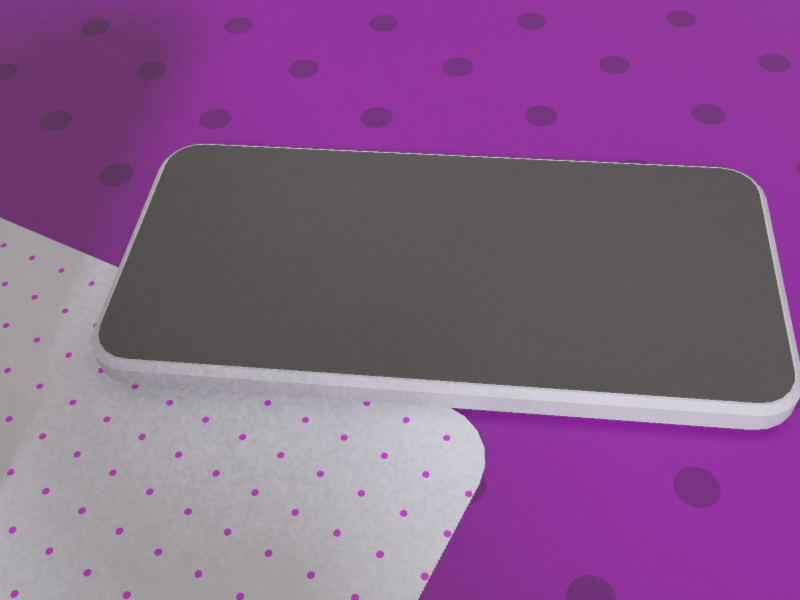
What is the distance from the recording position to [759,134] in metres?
0.242

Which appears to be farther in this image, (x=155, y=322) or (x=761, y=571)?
(x=155, y=322)

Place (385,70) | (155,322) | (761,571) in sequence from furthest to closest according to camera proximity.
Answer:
(385,70), (155,322), (761,571)

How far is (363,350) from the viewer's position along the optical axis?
0.190m

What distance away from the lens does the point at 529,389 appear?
183mm

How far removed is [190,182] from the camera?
0.225 m

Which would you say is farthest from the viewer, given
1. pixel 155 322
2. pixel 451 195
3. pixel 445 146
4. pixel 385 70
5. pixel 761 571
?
pixel 385 70

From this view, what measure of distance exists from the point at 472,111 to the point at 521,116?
1.3cm

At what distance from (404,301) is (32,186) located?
10.9 centimetres

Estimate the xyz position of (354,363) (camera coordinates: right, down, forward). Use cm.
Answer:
(-0.9, 1.3, 18.8)

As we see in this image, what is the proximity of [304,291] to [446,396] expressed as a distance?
0.132ft

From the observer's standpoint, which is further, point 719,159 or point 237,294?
point 719,159

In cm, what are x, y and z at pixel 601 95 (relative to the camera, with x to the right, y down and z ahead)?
(5.6, -5.7, 25.5)

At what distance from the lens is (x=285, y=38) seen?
278mm

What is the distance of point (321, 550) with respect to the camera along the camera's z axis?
171 millimetres

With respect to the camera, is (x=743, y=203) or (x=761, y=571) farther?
(x=743, y=203)

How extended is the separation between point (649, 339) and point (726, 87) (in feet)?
0.334

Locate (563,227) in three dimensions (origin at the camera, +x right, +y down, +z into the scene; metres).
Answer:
(0.038, -0.017, 0.211)

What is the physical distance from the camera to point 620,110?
25.0 cm

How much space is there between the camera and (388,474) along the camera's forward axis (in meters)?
0.181

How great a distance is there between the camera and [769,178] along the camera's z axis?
0.231m

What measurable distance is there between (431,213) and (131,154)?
87mm
